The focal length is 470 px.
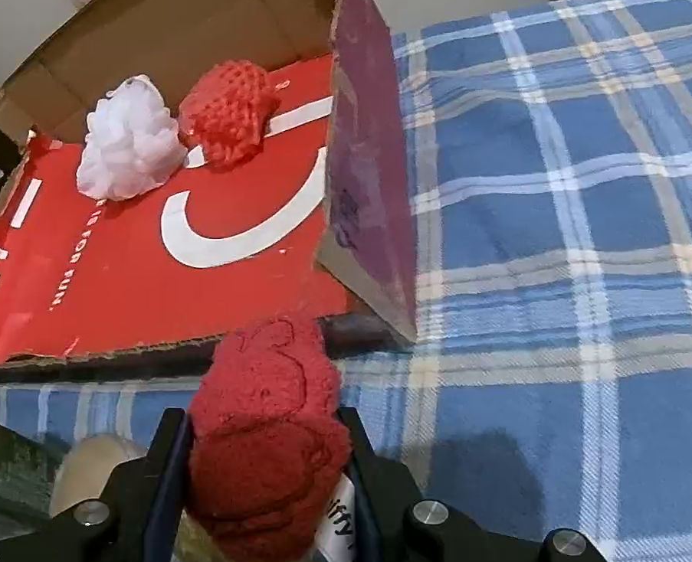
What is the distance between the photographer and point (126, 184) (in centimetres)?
31.1

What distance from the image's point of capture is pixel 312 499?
9.0cm

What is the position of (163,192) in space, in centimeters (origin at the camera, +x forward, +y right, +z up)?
(32.5, -13.2, 6.6)

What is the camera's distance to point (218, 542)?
0.090 metres

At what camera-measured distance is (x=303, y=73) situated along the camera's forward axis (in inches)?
13.24

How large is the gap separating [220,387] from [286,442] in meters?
0.026

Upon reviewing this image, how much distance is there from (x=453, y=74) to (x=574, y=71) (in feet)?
0.249

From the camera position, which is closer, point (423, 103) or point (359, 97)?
point (359, 97)

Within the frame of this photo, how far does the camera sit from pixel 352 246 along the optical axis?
14.5 cm

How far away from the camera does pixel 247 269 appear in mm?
241

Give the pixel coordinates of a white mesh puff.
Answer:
(127, 147)

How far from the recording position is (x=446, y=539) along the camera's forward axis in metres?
0.070

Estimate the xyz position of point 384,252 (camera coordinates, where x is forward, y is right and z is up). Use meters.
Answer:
(0.170, 0.014, 0.010)

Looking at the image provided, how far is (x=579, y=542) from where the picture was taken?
0.069 meters

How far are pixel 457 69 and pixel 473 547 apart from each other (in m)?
0.269

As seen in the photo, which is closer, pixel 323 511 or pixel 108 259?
pixel 323 511

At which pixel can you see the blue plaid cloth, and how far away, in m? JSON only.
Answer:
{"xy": [644, 273], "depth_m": 0.155}

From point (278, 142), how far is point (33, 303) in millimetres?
240

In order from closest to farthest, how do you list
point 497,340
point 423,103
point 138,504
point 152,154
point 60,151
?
point 138,504 < point 497,340 < point 423,103 < point 152,154 < point 60,151
